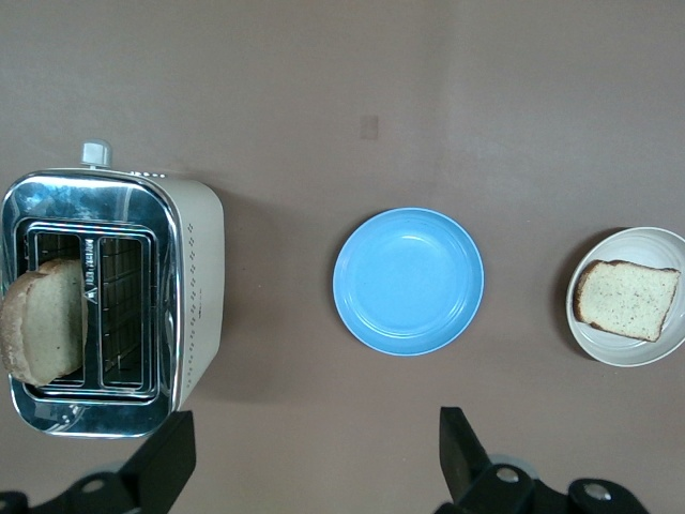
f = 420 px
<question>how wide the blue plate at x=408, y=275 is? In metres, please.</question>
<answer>Close to 0.198 metres.</answer>
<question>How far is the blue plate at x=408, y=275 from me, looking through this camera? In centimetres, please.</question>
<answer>Depth: 55.4 centimetres.</answer>
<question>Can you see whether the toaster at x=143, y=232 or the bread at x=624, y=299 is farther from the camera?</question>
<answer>Looks like the bread.</answer>
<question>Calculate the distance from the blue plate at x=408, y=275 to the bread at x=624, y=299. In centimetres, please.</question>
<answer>Best guess: 30.3 centimetres.</answer>
